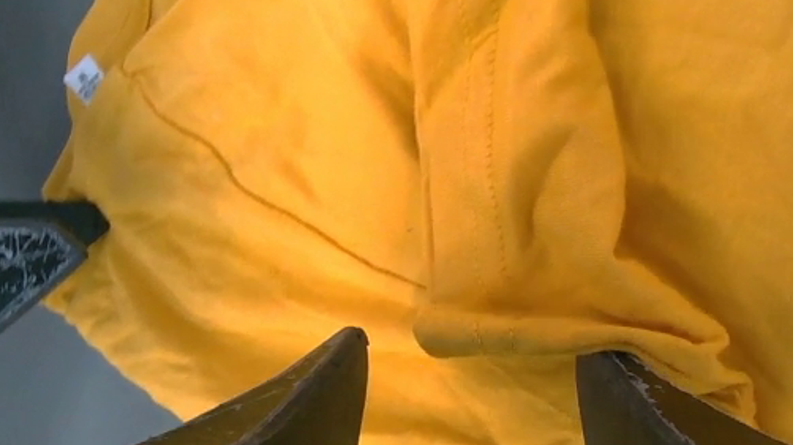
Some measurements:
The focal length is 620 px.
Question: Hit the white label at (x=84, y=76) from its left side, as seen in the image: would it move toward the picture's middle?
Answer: yes

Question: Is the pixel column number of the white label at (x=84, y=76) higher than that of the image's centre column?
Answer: no

